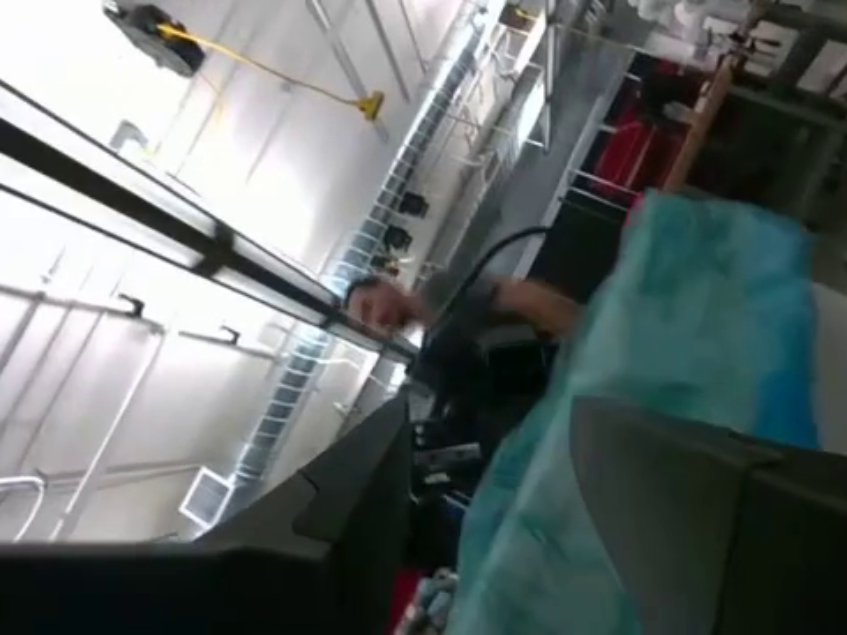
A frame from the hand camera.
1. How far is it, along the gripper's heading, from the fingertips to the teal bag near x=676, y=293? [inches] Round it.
2 in.
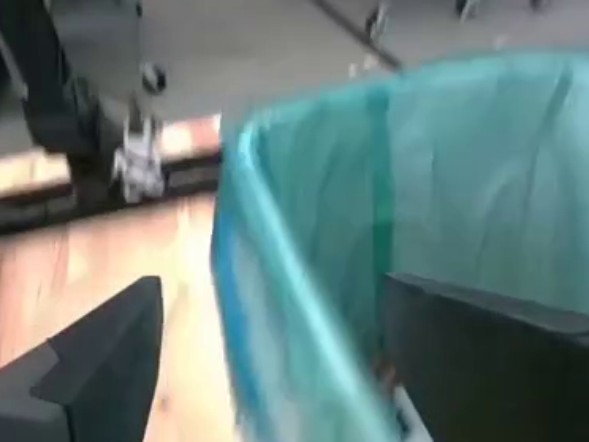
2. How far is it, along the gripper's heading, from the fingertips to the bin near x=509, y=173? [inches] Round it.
6 in.
